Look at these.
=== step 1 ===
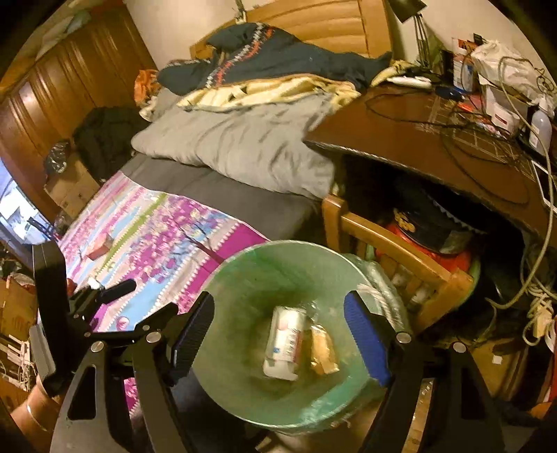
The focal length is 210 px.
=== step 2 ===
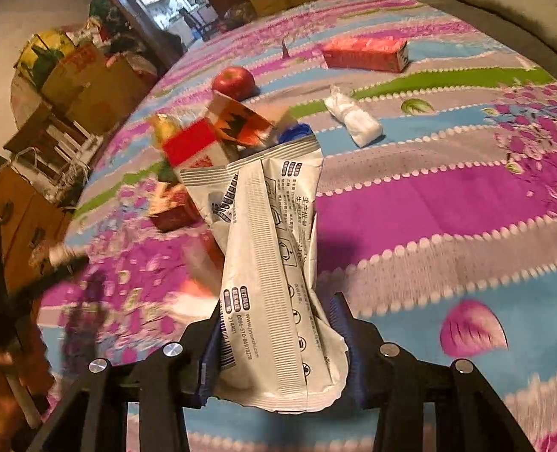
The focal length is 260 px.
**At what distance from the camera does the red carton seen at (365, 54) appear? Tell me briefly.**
Approximately 315 mm.

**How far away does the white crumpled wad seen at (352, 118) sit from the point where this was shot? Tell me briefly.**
243 mm from the camera.

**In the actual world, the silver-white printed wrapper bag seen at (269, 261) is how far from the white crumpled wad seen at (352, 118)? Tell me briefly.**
Approximately 205 mm.

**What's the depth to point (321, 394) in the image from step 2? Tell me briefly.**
Looks like 74 mm.

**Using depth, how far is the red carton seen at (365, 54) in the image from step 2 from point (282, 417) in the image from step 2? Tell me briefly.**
Straight line: 436 mm.

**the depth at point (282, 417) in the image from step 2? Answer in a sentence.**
It's about 129 mm away.

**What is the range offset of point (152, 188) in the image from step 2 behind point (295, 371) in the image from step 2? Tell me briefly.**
287 mm.

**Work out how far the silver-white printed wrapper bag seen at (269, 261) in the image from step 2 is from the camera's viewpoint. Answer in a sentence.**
The silver-white printed wrapper bag seen at (269, 261) in the image from step 2 sits about 99 mm away.

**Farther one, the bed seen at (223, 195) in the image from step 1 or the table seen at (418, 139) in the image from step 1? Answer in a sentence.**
The bed sits farther back.

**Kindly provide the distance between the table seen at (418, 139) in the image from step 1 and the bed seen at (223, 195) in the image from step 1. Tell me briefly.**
About 446 mm.

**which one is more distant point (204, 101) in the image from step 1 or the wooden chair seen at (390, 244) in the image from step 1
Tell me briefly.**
point (204, 101) in the image from step 1

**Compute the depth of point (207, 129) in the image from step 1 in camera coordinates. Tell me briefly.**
Estimated at 618 mm.

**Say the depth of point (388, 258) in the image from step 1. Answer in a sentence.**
The depth is 317 mm.

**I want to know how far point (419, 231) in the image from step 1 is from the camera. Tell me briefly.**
Approximately 398 mm.

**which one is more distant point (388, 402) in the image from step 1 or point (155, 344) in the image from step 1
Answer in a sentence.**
The more distant is point (155, 344) in the image from step 1.

